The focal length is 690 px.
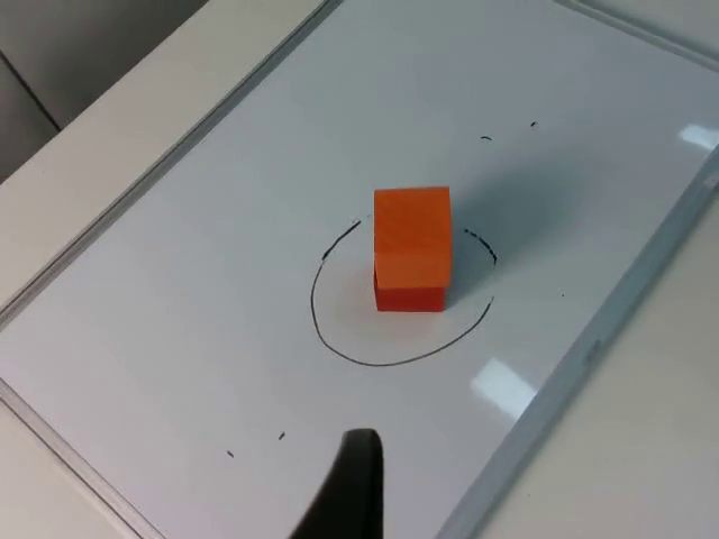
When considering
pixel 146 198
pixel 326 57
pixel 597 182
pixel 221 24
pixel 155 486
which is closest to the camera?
pixel 155 486

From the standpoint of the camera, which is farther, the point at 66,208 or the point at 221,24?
the point at 221,24

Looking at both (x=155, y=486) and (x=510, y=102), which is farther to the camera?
(x=510, y=102)

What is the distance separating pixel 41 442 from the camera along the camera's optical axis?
0.502 metres

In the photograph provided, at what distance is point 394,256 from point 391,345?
88 mm

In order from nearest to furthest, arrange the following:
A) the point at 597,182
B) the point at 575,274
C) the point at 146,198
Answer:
1. the point at 575,274
2. the point at 597,182
3. the point at 146,198

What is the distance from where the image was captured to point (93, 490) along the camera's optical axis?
482 millimetres

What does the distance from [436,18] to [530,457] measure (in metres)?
0.416

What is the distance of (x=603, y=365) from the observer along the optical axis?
0.488 meters

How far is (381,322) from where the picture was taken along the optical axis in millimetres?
512

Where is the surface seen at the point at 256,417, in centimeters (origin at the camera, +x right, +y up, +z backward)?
(-7.5, -9.6, -49.0)

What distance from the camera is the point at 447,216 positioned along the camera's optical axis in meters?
0.438

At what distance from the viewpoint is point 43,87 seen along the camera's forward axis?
680 millimetres

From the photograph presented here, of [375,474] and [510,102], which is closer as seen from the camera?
[375,474]

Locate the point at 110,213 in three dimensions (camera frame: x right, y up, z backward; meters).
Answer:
(-0.214, 0.058, -0.589)

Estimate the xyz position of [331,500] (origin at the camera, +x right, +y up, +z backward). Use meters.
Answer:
(-0.004, -0.028, -0.088)

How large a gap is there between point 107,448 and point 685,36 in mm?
589

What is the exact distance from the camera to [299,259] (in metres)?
0.545

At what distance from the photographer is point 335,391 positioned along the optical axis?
49.2 centimetres

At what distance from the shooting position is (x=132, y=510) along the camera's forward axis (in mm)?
472

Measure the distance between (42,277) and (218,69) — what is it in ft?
0.836

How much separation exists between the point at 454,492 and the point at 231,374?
180 mm

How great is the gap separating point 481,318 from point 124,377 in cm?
26.9
